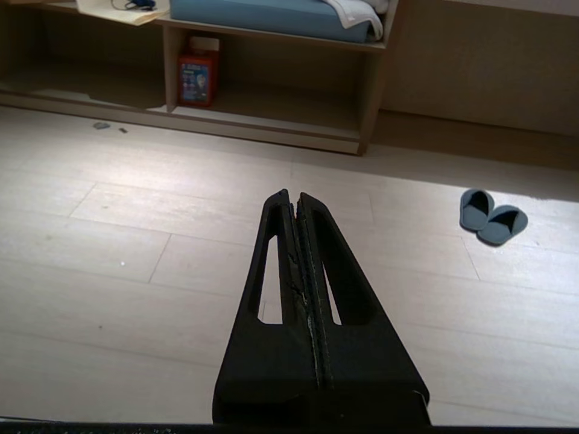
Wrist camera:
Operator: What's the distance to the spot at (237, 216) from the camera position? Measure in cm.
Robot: That's 121.7 centimetres.
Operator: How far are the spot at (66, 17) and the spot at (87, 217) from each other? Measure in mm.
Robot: Straight line: 1273 millimetres.
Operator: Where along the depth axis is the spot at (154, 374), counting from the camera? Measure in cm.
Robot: The depth is 78.0 centimetres.
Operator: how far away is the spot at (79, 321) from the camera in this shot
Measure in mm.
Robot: Around 845 millimetres.
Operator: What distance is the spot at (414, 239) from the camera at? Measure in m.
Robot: 1.248 metres from the camera.
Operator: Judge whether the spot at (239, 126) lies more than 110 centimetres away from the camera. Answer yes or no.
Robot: yes
